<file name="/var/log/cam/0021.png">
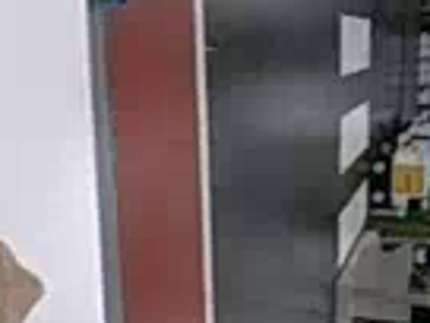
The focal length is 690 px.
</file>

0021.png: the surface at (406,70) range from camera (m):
12.4
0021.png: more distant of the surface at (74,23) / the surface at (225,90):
surface at (225,90)
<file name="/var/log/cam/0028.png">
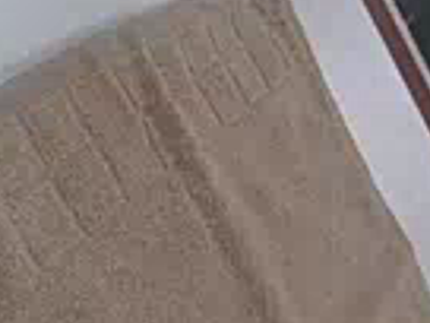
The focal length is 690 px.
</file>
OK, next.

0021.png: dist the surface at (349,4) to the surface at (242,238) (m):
4.0
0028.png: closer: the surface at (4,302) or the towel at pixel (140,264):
surface at (4,302)
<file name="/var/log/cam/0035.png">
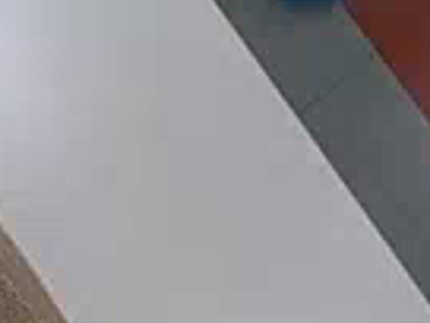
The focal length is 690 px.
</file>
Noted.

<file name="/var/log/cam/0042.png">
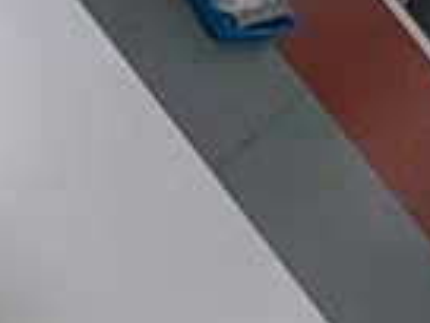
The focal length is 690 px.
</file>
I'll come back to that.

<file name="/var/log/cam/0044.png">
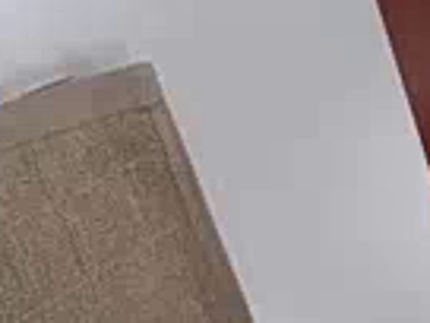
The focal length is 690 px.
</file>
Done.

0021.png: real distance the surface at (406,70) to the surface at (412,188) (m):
4.3
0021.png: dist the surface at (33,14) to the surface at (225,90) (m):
3.0
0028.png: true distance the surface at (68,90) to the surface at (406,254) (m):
0.3
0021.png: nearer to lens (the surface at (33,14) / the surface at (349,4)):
surface at (33,14)
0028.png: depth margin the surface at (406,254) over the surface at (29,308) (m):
0.2
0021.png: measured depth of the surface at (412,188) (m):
8.7
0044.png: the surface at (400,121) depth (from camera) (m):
0.5
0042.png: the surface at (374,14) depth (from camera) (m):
2.7
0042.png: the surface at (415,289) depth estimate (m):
2.0
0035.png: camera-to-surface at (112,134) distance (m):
0.3
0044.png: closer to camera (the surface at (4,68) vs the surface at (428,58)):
surface at (4,68)
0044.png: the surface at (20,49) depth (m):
0.3
